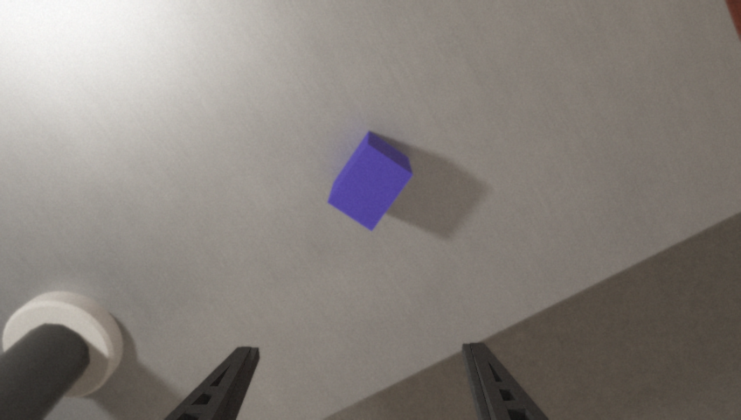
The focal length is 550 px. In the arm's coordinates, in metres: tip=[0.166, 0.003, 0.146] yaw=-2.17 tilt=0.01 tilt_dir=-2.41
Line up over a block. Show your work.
Block: at (370, 181)
Spot straight below the gripper: (369, 187)
Offset right in the picture ≈ 0.002 m
Offset up in the picture ≈ 0.005 m
Picture right, in the arm's axes = (cos(yaw), sin(yaw)) = (cos(-2.17), sin(-2.17)) = (-0.564, -0.826)
Picture up, in the arm's axes = (-sin(yaw), cos(yaw)) = (0.826, -0.564)
Move = offset right × picture right + offset up × picture up = 0.002 × (-0.564, -0.826) + 0.005 × (0.826, -0.564) = (0.003, -0.004) m
New position = tip + move = (0.166, 0.003) + (0.003, -0.004) = (0.169, -0.001) m
Length of the move = √(0.003² + (-0.004)²) = 0.005 m
Already lined up (within 0.02 m)? 0.005 < 0.02, so yes
